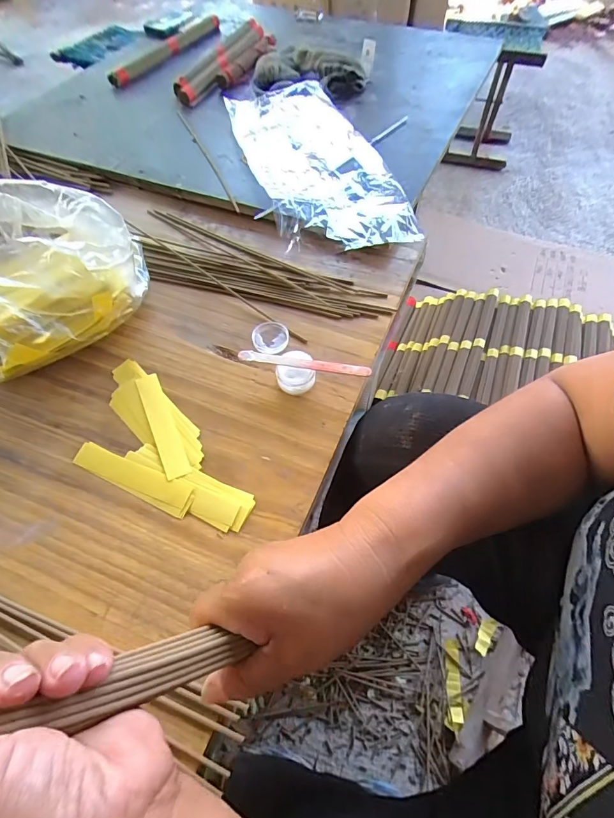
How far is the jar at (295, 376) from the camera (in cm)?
37.9
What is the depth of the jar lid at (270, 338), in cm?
42.0
